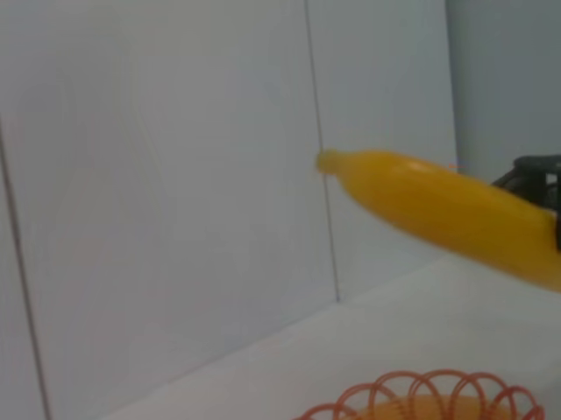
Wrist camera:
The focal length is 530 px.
camera to the spot at pixel (108, 157) distance pls
Use a full sentence.
Seen from the camera, the spot at pixel (108, 157) lies at a depth of 491 mm.

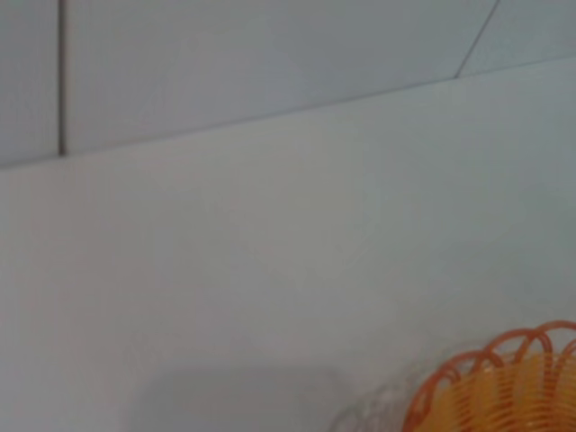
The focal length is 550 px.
camera to the spot at pixel (270, 401) distance pls
Use a full sentence.
Seen from the camera, the spot at pixel (270, 401) lies at a depth of 264 mm.

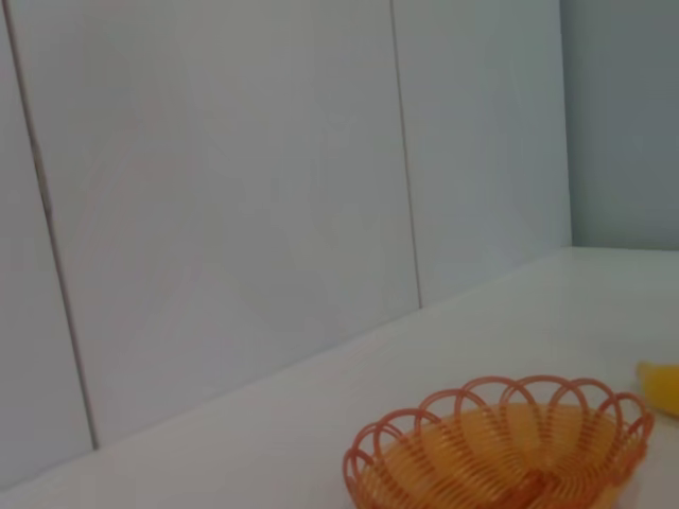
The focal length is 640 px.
camera to the spot at pixel (98, 247) distance pls
Use a full sentence.
Seen from the camera, the spot at pixel (98, 247) lies at a depth of 482 mm.

